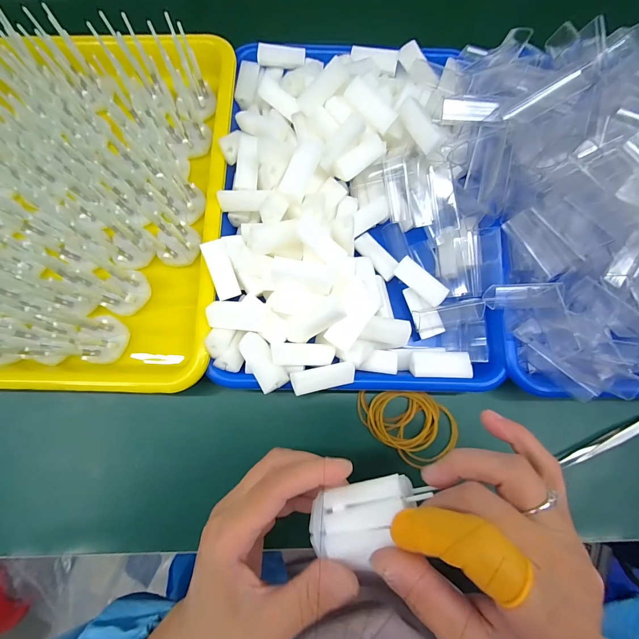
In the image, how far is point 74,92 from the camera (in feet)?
0.976

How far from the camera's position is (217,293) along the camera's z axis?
253 millimetres

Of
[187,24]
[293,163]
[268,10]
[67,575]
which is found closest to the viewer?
[293,163]

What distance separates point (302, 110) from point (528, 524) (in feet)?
1.054

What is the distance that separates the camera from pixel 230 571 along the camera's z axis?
16.9cm

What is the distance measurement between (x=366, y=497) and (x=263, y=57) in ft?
1.265

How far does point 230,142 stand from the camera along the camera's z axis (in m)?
0.273

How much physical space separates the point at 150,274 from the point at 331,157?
18.3 cm

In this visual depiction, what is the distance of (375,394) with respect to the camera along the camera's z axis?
0.276 metres

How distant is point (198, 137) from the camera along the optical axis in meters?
0.308

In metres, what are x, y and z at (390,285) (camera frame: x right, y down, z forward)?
(0.063, -0.030, 0.288)

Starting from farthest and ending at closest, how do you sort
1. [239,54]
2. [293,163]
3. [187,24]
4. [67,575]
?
[187,24] → [67,575] → [239,54] → [293,163]

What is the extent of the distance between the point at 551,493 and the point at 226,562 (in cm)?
16.3

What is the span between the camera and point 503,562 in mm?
121

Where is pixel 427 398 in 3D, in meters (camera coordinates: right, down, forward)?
(0.091, 0.067, 0.274)

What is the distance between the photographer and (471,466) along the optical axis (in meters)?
0.159

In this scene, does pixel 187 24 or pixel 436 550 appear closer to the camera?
pixel 436 550

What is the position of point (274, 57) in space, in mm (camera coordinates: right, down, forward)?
(-44, -257, 318)

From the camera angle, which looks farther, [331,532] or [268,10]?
[268,10]

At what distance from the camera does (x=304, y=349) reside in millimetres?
250

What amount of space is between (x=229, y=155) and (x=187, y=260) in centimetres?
9.6

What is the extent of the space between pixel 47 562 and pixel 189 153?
541 millimetres
